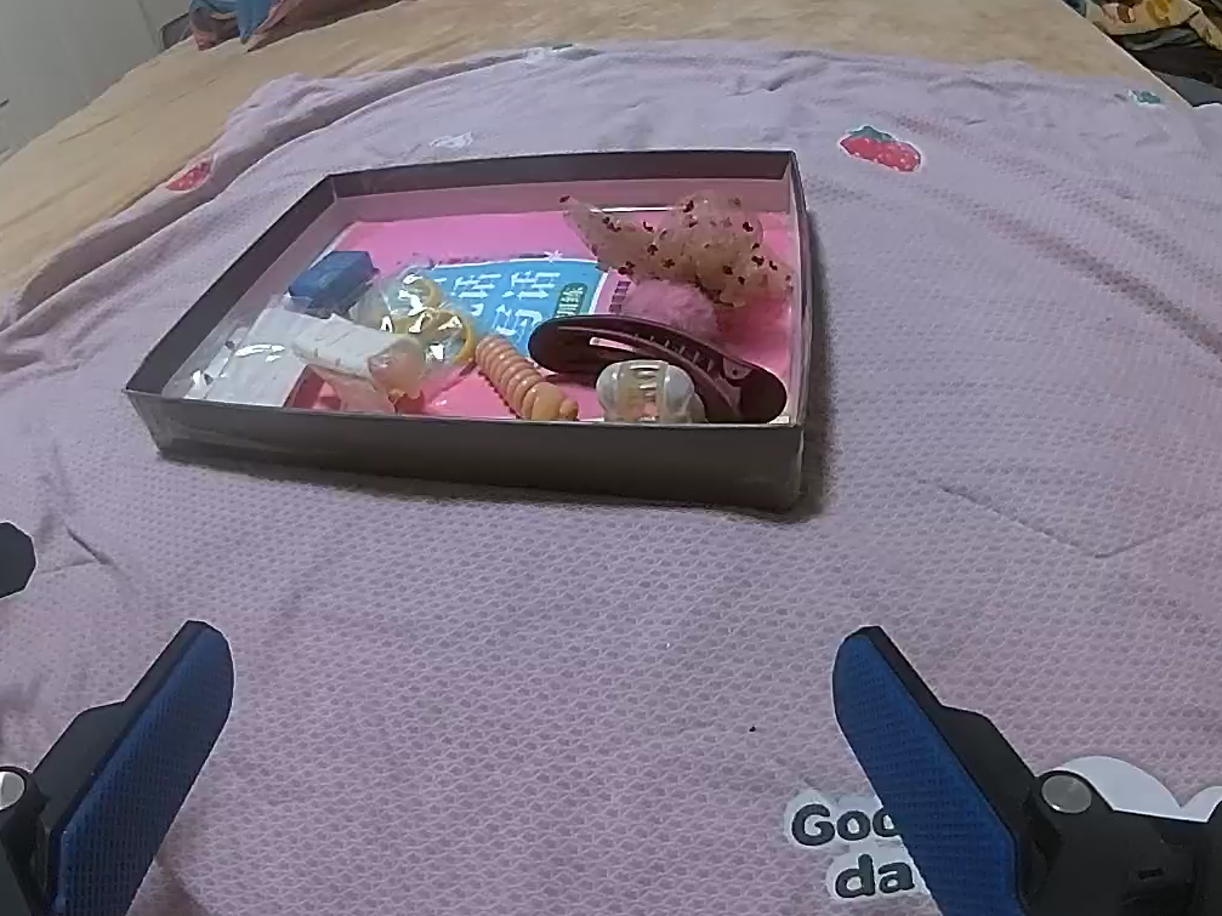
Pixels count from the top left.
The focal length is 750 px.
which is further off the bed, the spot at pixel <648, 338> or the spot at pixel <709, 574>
spot at pixel <648, 338>
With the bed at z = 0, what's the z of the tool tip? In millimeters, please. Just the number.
92
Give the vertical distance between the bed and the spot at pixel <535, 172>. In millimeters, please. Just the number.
22
